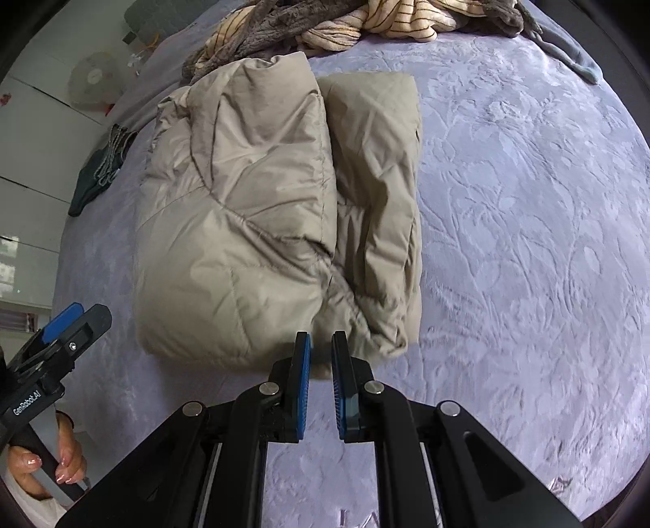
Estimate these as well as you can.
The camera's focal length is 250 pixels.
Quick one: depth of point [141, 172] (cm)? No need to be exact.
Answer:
39 cm
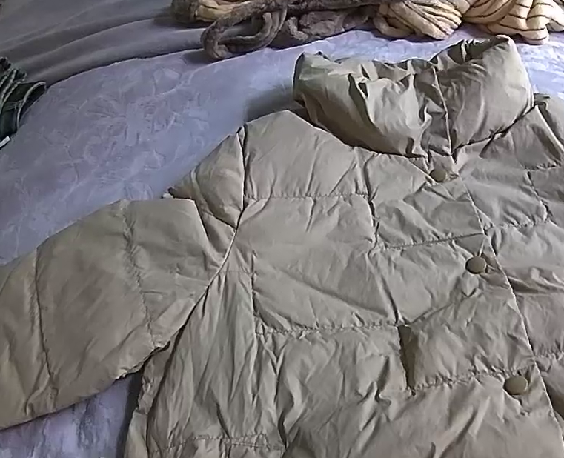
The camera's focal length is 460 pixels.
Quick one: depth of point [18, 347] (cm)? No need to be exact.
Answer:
33 cm
